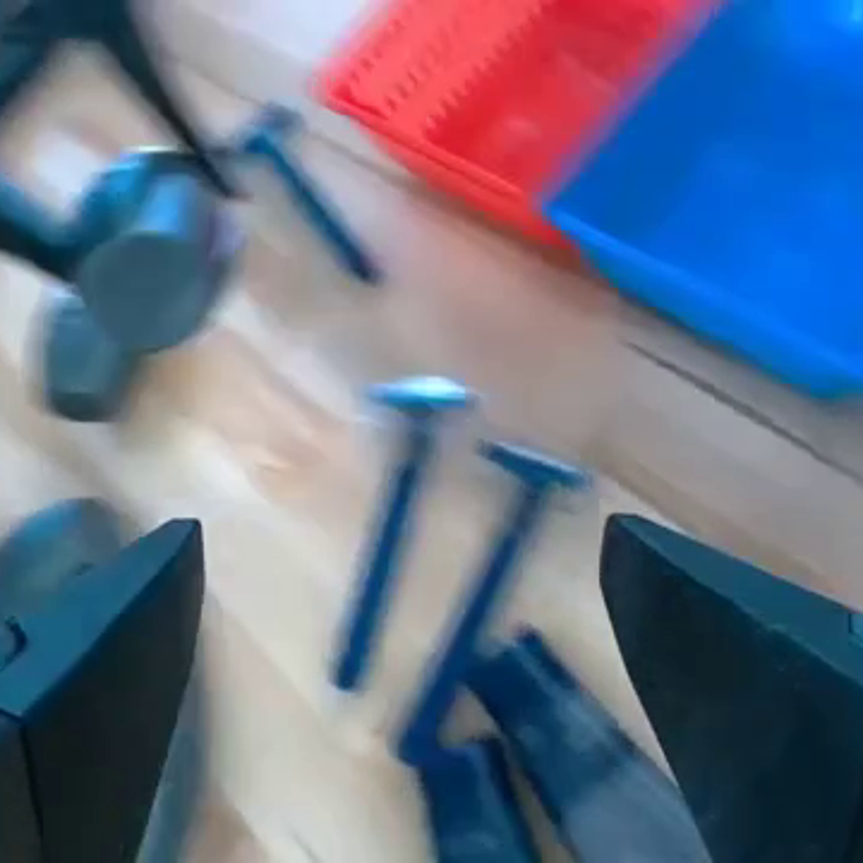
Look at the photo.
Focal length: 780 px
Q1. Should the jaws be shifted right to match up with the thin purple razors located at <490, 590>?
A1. Yes.

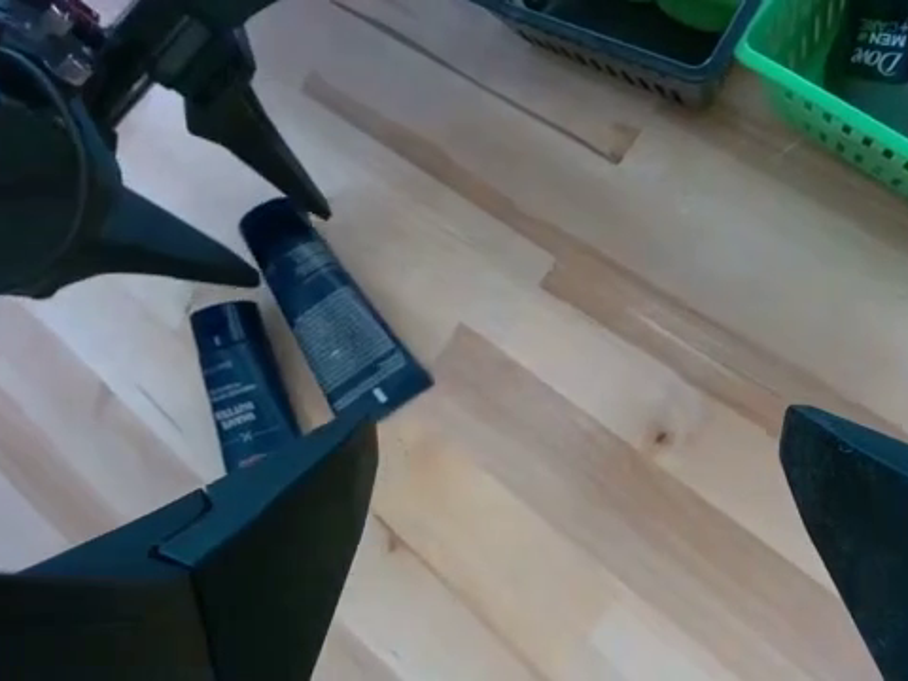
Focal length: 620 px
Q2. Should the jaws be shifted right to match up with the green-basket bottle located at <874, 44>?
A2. Yes.

